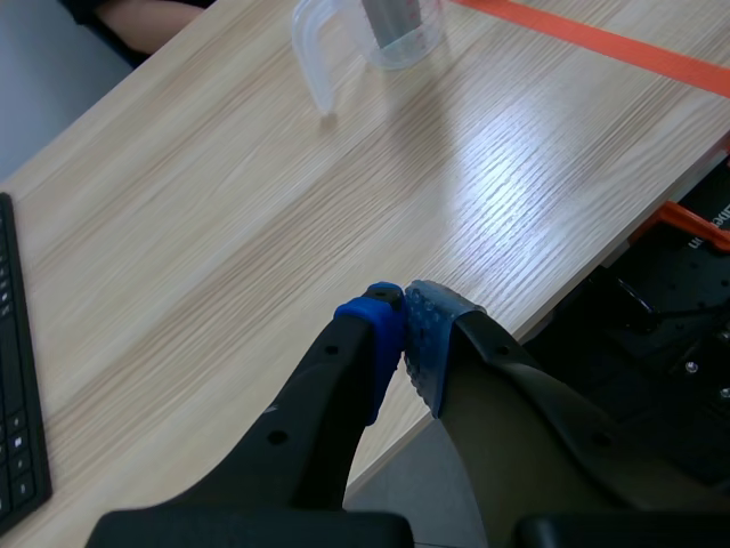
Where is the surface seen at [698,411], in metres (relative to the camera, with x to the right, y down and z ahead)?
(0.294, 0.115, 0.395)

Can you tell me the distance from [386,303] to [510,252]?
189mm

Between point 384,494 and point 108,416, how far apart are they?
77.1cm

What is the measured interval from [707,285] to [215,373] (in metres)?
0.47

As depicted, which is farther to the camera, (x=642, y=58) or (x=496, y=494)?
(x=642, y=58)

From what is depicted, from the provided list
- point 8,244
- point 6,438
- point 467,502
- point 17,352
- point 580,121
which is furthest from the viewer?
point 467,502

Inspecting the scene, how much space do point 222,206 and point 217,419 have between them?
0.19m

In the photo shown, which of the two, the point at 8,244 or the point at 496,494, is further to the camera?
the point at 8,244

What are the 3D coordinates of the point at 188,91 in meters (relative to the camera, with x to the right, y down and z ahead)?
(-0.207, -0.220, 0.511)

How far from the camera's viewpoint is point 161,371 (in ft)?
1.10

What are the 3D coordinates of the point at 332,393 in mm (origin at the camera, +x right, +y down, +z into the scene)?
(-6, 19, 77)

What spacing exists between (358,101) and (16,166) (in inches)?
24.55

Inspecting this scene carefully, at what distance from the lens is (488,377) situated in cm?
8.4

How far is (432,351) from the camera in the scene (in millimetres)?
105

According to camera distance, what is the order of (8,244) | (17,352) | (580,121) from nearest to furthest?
(580,121) < (17,352) < (8,244)

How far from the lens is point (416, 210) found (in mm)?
318

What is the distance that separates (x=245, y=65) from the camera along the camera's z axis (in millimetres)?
492

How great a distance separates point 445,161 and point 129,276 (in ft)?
0.96

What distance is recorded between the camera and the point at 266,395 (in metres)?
0.29

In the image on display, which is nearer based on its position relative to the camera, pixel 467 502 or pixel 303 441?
pixel 303 441

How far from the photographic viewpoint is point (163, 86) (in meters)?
0.54

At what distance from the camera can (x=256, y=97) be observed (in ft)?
1.50

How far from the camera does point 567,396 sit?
74mm
